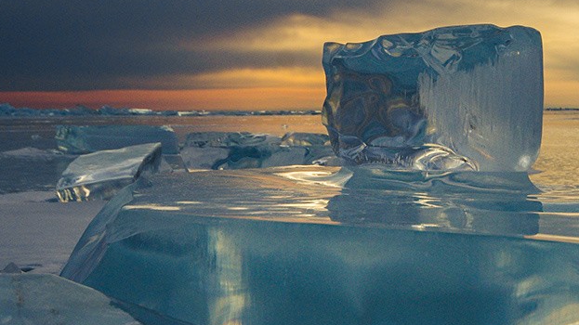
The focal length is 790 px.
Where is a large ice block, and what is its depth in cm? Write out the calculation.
Position in the image: (437, 98)
Edge pixels: (322, 106), (542, 97)
Apparent size = sqrt((542 - 322)^2 + (106 - 97)^2) = 220 px
True size: about 45.0 cm
Depth = focal length * true size / apparent size = 790 * 45.0 / 220 = 161.6 cm
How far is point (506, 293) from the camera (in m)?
0.817
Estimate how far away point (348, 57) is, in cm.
160.6
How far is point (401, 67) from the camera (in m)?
1.573
